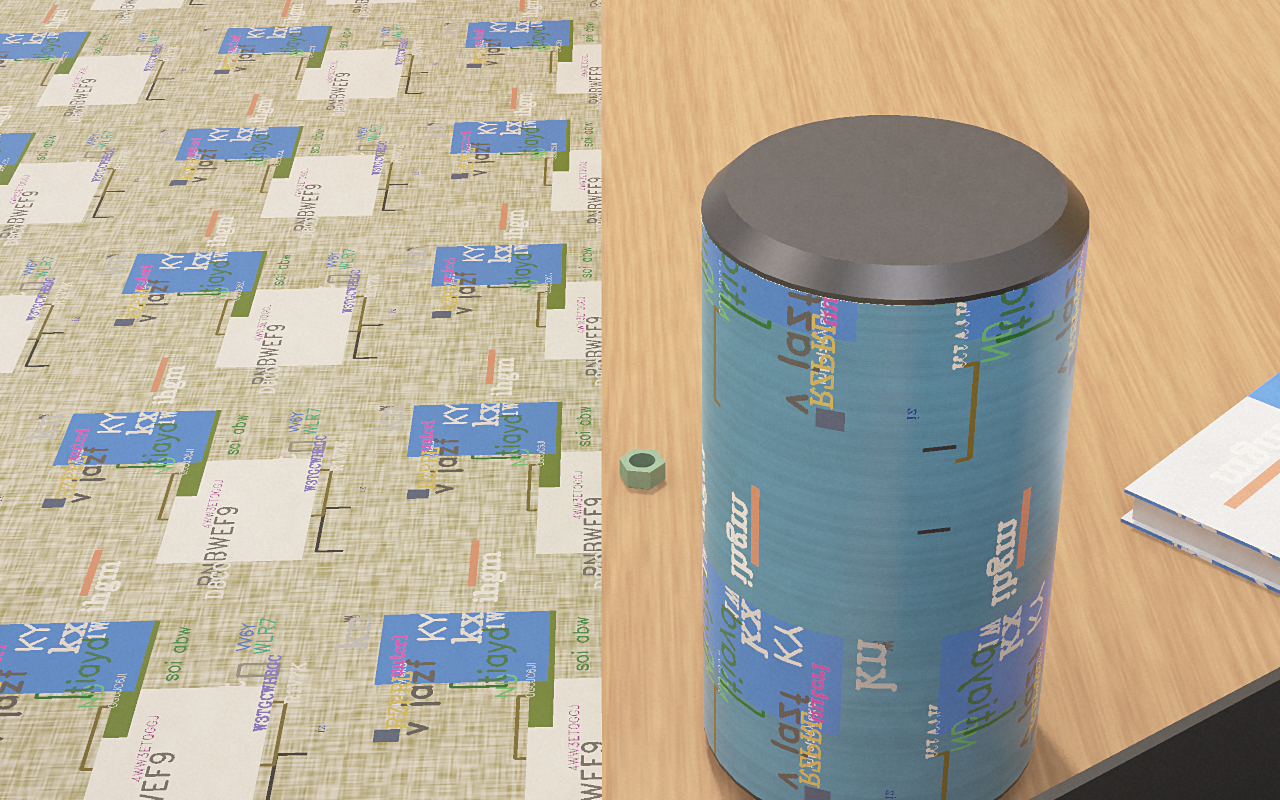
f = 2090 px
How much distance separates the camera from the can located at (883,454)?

34.6 centimeters.

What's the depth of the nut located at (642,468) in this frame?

49.4 centimeters.

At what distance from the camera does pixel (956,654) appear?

37.0 centimeters.

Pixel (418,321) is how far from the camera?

223.0 centimeters.

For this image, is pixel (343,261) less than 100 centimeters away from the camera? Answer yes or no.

No.

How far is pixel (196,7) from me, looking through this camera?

302.1 centimeters.

